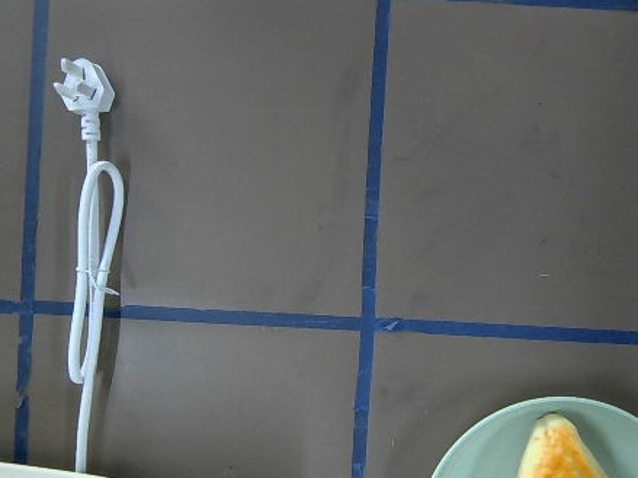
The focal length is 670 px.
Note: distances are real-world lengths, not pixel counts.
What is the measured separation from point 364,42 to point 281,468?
310 millimetres

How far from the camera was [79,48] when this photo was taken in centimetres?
49.3

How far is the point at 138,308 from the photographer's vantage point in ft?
1.61

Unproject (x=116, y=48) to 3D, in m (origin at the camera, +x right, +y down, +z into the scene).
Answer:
(-0.142, -0.135, 0.491)

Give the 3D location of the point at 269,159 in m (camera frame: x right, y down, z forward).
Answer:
(-0.035, -0.057, 0.483)

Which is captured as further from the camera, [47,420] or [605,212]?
[47,420]

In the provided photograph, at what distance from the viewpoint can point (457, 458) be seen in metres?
0.46

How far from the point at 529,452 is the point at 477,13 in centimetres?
30.7

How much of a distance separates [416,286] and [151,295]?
189 millimetres

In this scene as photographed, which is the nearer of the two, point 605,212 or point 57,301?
point 605,212

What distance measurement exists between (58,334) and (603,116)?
0.42m

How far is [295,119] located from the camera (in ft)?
1.58

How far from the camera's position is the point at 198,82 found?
0.49 meters

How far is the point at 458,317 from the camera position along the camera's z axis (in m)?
0.47

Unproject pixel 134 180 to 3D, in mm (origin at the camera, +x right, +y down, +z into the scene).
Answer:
(-131, -41, 491)

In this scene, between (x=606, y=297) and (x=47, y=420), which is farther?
(x=47, y=420)

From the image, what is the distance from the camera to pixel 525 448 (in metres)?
0.46

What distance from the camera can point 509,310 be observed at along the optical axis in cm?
47.1

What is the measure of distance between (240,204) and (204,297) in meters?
0.07

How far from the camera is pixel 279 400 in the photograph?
0.48 meters

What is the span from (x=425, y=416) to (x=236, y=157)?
229mm
